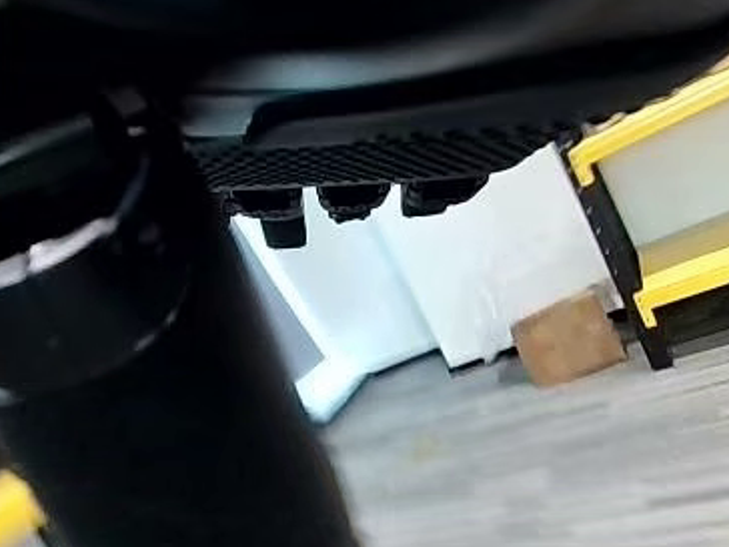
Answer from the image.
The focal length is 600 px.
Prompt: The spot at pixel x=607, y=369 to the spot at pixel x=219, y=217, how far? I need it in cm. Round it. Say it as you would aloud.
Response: one hundred seventy-seven centimetres

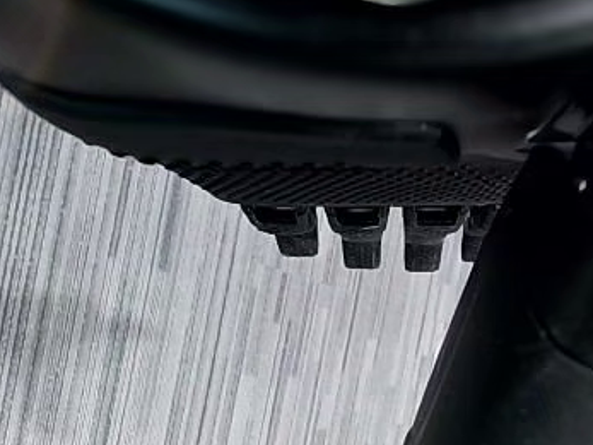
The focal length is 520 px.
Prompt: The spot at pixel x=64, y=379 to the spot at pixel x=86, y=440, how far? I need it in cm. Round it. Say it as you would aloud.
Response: nine centimetres

